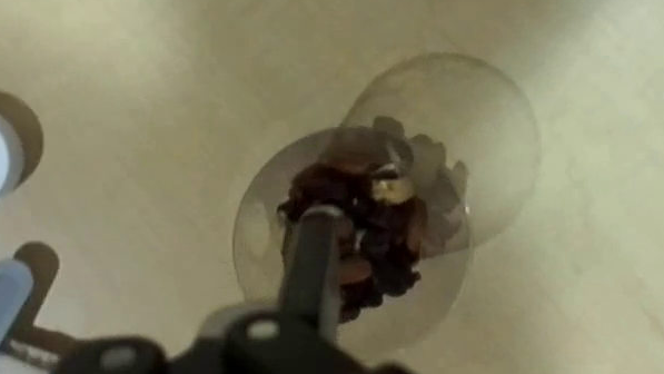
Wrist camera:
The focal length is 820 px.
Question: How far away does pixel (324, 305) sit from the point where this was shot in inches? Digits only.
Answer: 5.1

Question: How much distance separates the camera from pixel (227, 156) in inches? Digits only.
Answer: 14.4

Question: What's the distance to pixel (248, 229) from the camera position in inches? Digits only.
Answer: 14.6

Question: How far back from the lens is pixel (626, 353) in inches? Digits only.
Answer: 14.9

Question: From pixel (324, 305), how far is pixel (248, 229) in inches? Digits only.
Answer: 9.5

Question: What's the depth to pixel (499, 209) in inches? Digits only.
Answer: 14.6

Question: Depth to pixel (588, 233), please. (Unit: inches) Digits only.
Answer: 14.7

